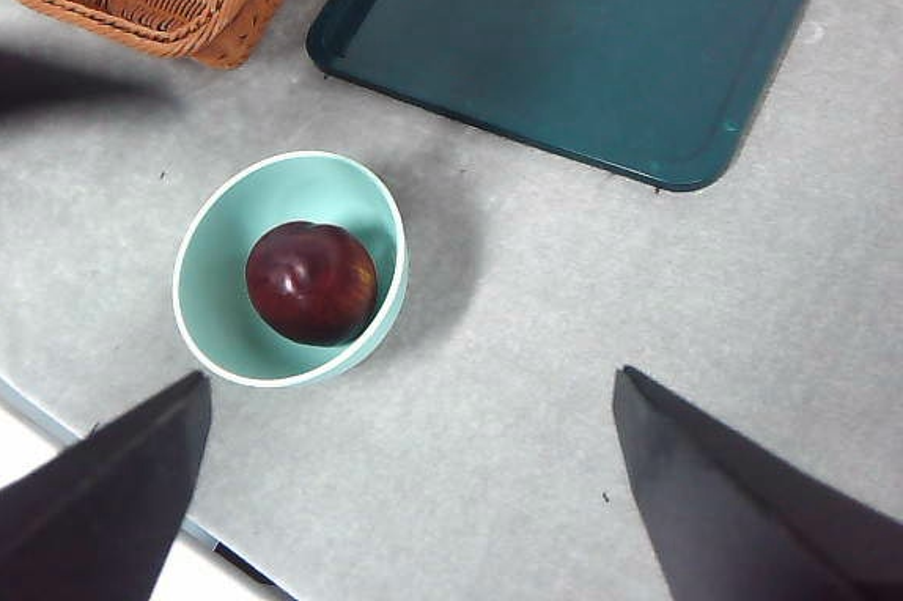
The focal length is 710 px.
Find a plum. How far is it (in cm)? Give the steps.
Pixel: (313, 282)
Edges: (247, 283), (376, 283)
Span in pixels = 376 − 247 = 129 px
Real span ≈ 6.3 cm
Depth = focal length × real span ÷ span in pixels = 710 × 6.3 ÷ 129 = 34.7 cm
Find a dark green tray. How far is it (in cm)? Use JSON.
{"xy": [573, 21], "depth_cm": 41.2}
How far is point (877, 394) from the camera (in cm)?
29.7
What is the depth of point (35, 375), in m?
0.420
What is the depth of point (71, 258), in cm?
44.9
